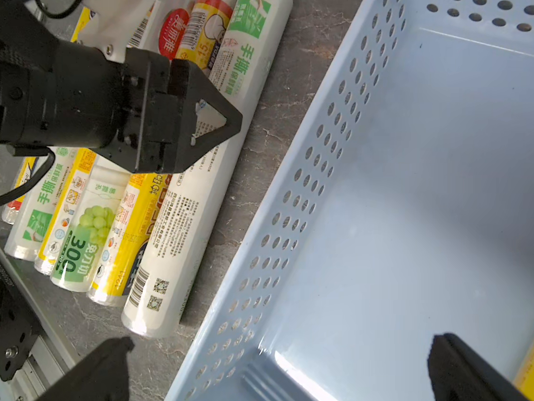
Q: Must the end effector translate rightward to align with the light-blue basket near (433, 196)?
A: yep
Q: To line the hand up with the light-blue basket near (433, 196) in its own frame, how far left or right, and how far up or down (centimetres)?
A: right 11.3 centimetres and down 2.5 centimetres
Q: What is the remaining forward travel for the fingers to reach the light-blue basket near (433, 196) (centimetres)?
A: 14.1 centimetres
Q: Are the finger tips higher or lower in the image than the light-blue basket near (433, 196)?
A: lower
